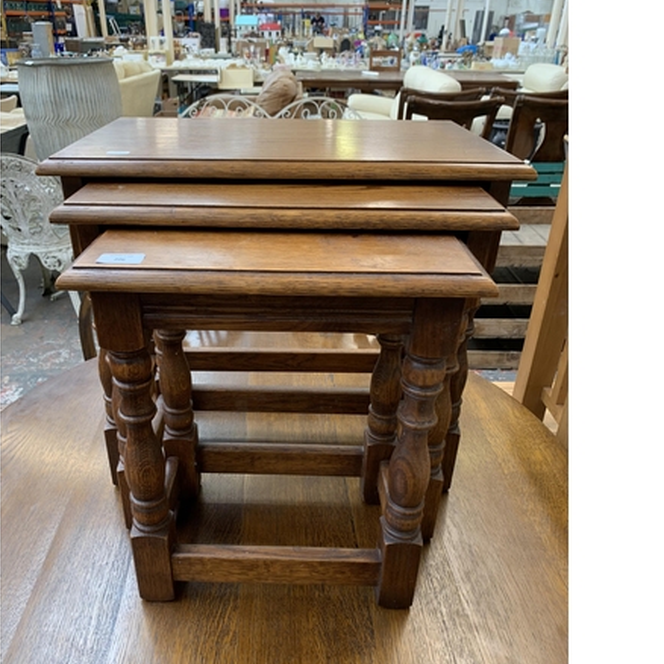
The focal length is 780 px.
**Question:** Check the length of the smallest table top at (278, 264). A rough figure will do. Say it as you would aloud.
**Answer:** Three hundred sixty-one millimetres.

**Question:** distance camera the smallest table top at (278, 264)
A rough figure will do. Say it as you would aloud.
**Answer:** Six hundred sixty-eight millimetres.

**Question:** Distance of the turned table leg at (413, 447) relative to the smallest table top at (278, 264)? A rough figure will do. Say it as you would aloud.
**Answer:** Two hundred thirty-three millimetres.

